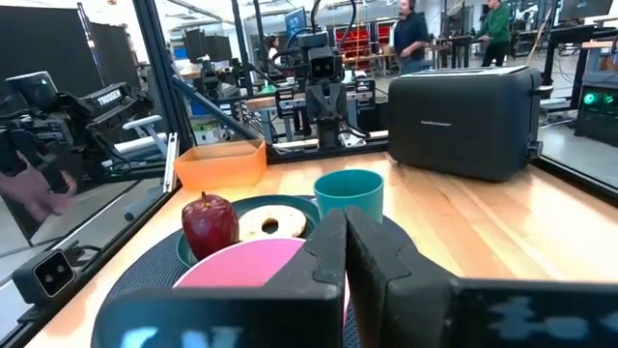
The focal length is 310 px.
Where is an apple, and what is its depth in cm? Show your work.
Pixel: (210, 228)
Edge pixels: (185, 234), (234, 210)
Size in the image = sqrt((234 - 185)^2 + (234 - 210)^2) = 55 px
Actual size: about 6.4 cm
Depth = focal length * actual size / size in the image = 310 * 6.4 / 55 = 36.1 cm
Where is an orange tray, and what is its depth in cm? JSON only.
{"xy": [224, 164], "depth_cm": 65.9}
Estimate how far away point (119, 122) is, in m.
0.830
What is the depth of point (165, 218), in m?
0.561
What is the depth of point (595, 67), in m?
3.148
